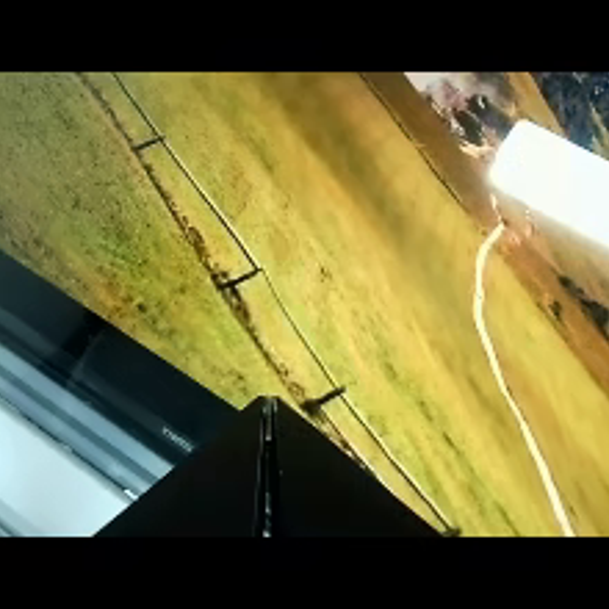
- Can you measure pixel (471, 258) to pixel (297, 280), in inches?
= 5
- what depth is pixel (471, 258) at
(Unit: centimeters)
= 48
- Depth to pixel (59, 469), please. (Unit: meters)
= 0.53
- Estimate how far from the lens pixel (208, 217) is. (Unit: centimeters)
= 52
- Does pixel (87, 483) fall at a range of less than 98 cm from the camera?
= Yes.
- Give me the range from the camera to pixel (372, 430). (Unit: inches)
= 19
